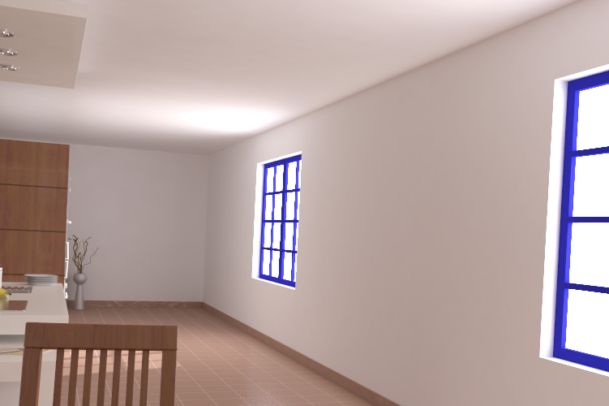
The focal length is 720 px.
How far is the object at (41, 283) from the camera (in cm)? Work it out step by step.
Edges: (25, 283), (57, 282)
True size ≈ 24.8 cm
Apparent size = sqrt((57 - 25)^2 + (283 - 282)^2) = 32 px
Depth = focal length * true size / apparent size = 720 * 24.8 / 32 = 558.0 cm
